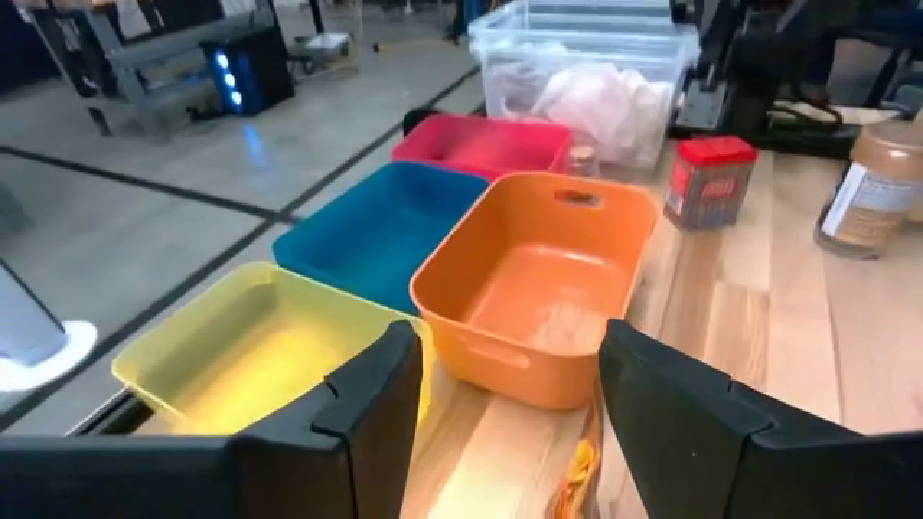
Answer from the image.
Input: Which of the two, the blue tray near (364, 242) or the orange tray near (524, 281), is closer to the fingers of the gripper?
Output: the orange tray
